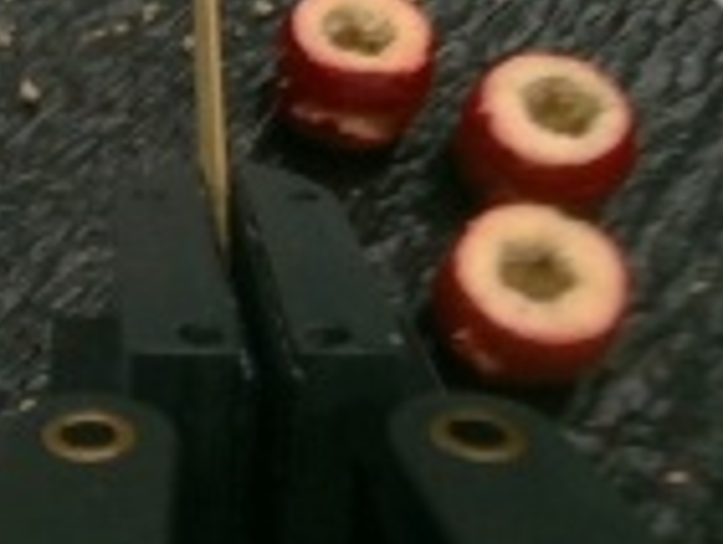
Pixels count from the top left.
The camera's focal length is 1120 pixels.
Along the camera's viewing axis, pixel (243, 110) is 0.211 m out.
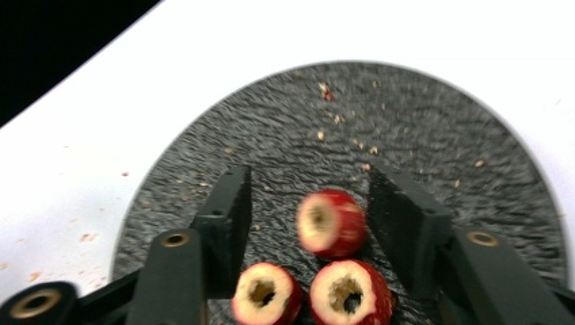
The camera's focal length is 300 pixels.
Along the camera's viewing axis, pixel (488, 114) is 0.137 m out.
